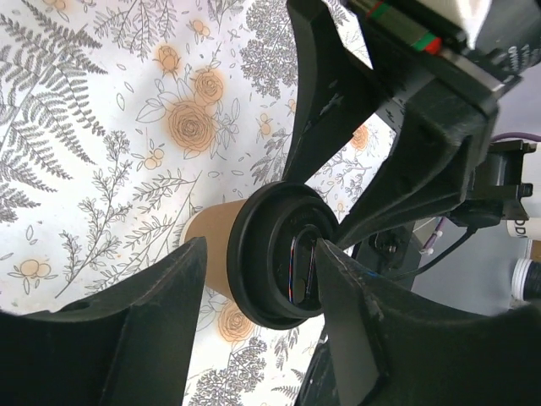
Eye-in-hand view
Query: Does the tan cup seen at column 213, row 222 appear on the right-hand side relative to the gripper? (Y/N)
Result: N
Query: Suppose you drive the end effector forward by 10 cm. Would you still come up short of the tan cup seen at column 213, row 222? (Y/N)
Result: N
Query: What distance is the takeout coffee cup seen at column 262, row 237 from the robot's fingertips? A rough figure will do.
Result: 2 cm
